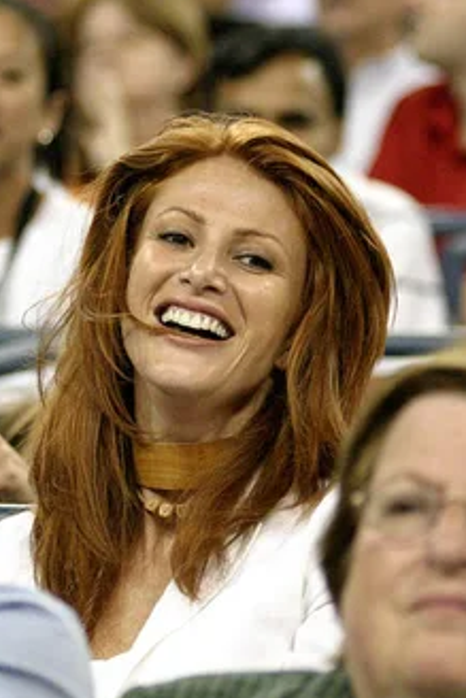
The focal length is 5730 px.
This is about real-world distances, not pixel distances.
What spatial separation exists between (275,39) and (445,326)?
3.29 feet

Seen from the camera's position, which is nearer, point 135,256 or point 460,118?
point 135,256

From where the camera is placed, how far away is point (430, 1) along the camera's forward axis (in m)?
12.8

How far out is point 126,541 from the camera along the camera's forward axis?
650 centimetres

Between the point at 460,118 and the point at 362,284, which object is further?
the point at 460,118

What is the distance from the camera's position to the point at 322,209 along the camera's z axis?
668 centimetres

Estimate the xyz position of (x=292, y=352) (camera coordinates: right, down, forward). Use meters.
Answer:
(0.07, 0.00, 6.63)

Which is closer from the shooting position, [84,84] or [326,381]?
[326,381]

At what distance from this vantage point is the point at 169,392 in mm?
6594

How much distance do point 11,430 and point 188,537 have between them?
4.53ft

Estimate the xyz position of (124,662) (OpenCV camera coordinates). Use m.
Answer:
(-0.12, 0.34, 6.18)

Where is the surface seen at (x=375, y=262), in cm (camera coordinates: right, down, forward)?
(17, -10, 670)

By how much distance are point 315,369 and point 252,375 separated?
8 cm

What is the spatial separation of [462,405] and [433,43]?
304 inches

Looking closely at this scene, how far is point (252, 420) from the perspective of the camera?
667 cm

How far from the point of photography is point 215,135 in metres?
6.80

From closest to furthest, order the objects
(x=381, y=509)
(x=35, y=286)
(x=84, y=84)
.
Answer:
(x=381, y=509), (x=35, y=286), (x=84, y=84)

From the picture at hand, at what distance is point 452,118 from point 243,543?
6.47 meters

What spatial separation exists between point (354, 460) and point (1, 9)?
623cm

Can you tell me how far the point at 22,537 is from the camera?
6440 millimetres

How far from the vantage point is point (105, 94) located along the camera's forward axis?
11.7 m

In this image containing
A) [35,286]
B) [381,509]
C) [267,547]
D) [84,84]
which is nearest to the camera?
[381,509]

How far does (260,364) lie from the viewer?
6.67m
